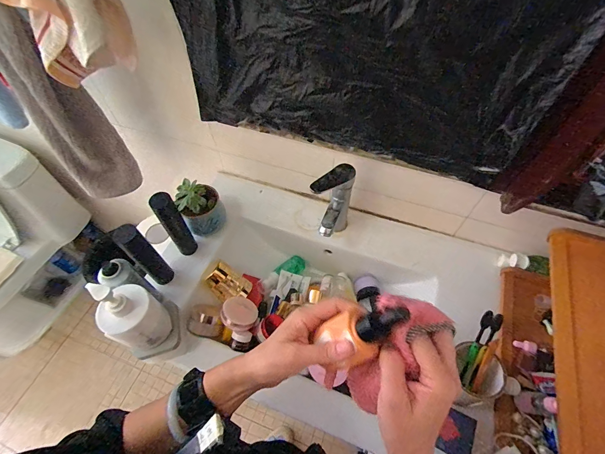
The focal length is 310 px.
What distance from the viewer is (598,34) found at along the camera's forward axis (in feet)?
1.12

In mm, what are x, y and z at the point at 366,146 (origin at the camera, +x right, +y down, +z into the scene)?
(120, -152, 584)

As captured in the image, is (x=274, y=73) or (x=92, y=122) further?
(x=92, y=122)

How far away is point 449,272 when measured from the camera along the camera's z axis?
2.217ft

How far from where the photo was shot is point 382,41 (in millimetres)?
433

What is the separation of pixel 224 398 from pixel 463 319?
504 millimetres

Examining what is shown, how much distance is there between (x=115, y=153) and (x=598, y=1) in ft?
2.63

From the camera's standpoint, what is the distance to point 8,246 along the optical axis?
107.4cm

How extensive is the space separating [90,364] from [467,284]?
1.41 meters

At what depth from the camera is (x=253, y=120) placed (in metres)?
0.64

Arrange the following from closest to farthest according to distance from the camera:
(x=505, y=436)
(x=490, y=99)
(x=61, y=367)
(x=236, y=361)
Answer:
(x=236, y=361) < (x=490, y=99) < (x=505, y=436) < (x=61, y=367)

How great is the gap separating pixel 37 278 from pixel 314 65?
4.474ft

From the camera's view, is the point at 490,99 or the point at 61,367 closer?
the point at 490,99

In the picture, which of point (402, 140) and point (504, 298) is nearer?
point (402, 140)

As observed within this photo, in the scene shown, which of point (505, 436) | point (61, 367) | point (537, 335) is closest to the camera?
point (505, 436)

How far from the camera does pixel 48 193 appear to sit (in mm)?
1089

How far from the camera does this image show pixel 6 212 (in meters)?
1.06

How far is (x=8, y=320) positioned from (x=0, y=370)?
0.18 m

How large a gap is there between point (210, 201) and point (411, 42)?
0.47 metres

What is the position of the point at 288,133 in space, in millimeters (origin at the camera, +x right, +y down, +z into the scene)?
(-30, -193, 640)

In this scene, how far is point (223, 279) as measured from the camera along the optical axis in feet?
2.14

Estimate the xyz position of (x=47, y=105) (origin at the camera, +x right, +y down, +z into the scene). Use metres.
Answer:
(-0.453, -0.215, 0.552)

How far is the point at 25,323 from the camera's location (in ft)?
4.04
